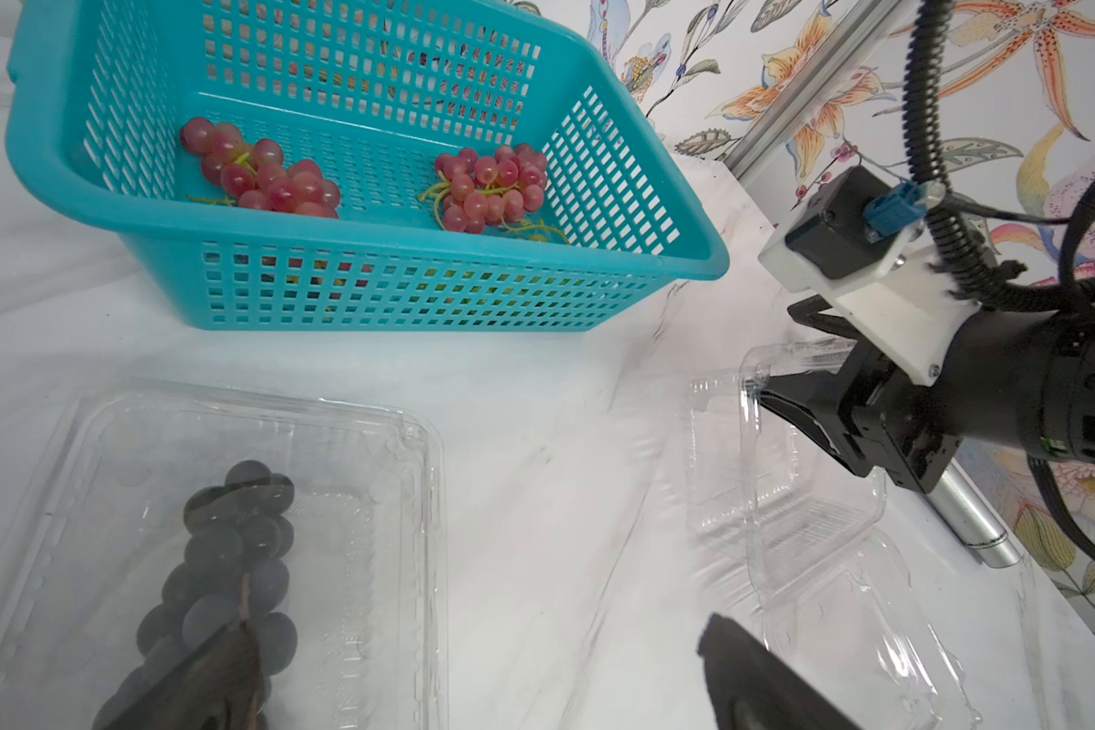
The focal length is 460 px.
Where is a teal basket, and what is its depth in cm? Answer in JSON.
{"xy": [376, 78], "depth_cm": 35.5}
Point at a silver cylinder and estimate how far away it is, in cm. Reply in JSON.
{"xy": [954, 498], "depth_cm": 42.2}
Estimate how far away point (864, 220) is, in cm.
18.2
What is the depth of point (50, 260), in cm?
23.3
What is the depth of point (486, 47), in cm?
36.7
